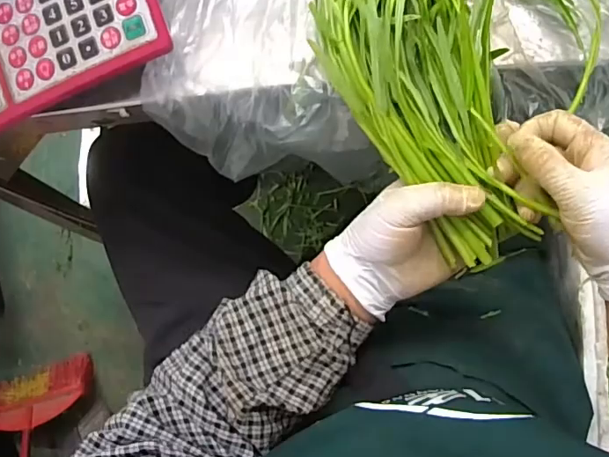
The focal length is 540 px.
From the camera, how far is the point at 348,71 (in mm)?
321

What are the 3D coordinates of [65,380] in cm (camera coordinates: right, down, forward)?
(-54.6, 35.8, 110.6)

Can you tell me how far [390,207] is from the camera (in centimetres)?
31.9

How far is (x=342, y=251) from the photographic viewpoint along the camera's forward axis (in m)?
0.34

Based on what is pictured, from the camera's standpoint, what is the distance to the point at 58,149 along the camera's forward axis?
1.27m

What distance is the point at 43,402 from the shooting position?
3.525 ft

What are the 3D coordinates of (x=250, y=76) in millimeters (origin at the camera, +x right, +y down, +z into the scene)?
(-39, -102, 357)

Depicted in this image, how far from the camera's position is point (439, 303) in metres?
0.47

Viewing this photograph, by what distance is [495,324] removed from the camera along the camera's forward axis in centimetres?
45.6

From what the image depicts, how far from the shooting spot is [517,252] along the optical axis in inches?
19.99

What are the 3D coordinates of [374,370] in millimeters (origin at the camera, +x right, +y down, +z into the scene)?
(46, 101, 370)

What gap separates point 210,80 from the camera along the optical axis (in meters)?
0.36
